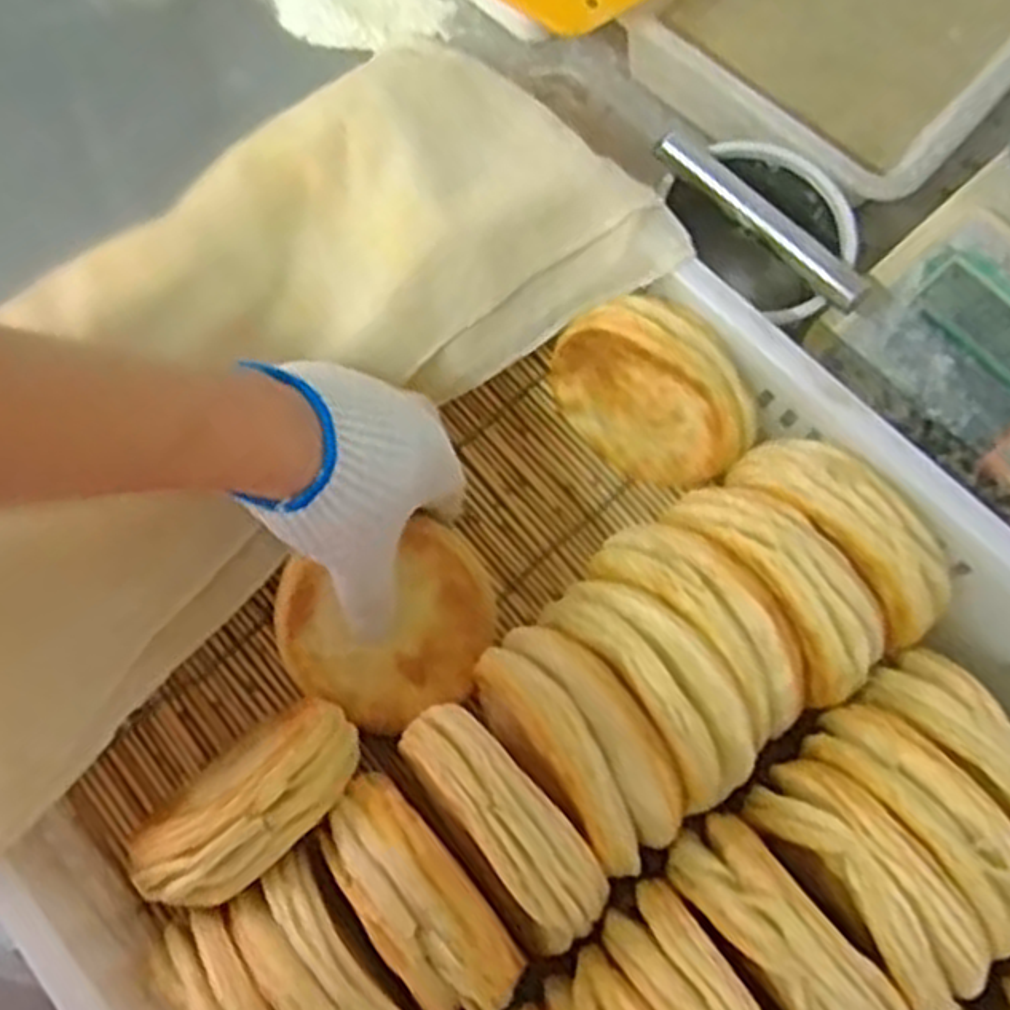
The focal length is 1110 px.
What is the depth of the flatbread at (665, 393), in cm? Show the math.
Endpoints: (574, 320), (727, 472)
Actual size ≈ 10.8 cm
Apparent size = √((727 - 574)² + (472 - 320)²) = 216 px
Depth = focal length · actual size / apparent size = 1110 · 10.8 / 216 = 55.5 cm
